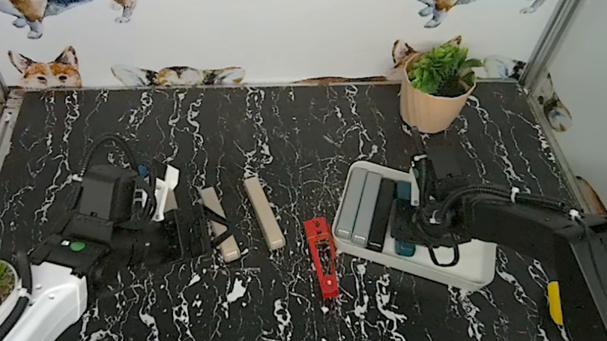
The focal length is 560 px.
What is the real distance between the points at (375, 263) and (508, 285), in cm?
22.3
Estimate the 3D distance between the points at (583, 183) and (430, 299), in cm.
44.6
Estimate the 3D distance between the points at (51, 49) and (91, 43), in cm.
8.5
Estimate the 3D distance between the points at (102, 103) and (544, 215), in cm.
90.0
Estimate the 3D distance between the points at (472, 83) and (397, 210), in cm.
35.0
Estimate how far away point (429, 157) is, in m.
0.80
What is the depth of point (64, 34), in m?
1.16
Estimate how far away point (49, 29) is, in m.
1.15
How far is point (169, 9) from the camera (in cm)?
113.8
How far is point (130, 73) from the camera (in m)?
1.26
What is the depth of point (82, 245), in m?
0.62
